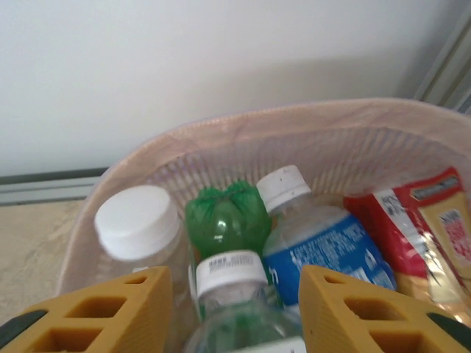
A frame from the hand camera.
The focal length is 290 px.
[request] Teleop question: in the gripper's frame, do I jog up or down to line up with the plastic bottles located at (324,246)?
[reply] Move down.
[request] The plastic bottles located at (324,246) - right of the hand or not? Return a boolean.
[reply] true
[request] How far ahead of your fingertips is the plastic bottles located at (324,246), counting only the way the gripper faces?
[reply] The plastic bottles located at (324,246): 5.3 cm.
